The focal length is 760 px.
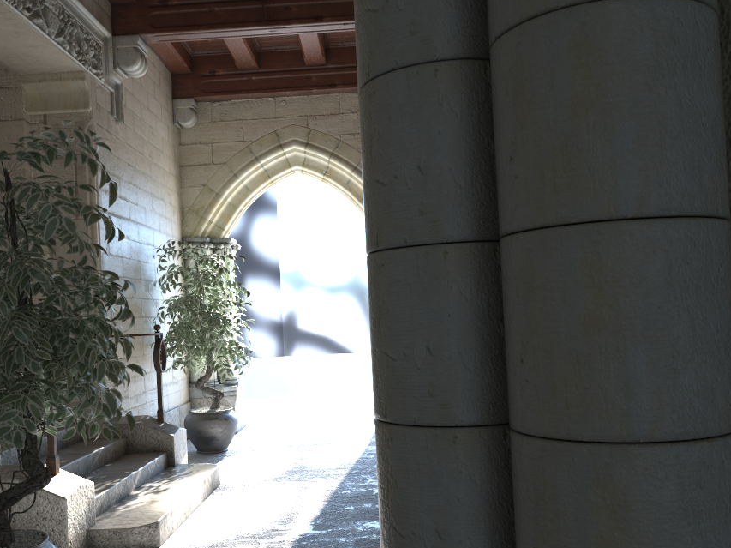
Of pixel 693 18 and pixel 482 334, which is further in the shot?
pixel 482 334

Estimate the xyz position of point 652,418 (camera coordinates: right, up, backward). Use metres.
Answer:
(0.29, -0.15, -0.78)

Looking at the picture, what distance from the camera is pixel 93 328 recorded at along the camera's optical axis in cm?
248

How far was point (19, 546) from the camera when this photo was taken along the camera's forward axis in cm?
226

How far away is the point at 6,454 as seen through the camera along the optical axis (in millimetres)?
3605

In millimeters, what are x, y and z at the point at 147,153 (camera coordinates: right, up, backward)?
(-1662, 921, -5802)

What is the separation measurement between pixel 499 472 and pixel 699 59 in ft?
1.73

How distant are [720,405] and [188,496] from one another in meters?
3.41

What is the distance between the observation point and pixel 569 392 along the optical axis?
0.81m

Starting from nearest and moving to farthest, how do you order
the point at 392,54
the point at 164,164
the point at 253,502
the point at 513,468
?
the point at 513,468 → the point at 392,54 → the point at 253,502 → the point at 164,164

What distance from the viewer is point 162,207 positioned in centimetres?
611

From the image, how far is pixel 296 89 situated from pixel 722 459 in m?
6.15

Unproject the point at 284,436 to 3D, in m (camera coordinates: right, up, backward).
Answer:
(-0.68, -1.36, -6.27)

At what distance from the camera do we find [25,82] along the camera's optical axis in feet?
15.2

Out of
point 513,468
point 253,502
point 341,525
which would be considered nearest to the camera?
point 513,468

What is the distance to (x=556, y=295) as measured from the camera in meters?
0.83

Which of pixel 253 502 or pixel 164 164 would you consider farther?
pixel 164 164

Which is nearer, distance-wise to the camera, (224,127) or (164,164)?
(164,164)

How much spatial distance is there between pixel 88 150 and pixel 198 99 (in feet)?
14.6

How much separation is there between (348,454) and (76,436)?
1839mm

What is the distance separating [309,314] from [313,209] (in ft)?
3.86

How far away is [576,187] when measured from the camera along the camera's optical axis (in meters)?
0.81

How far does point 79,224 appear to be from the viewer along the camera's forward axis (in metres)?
4.65
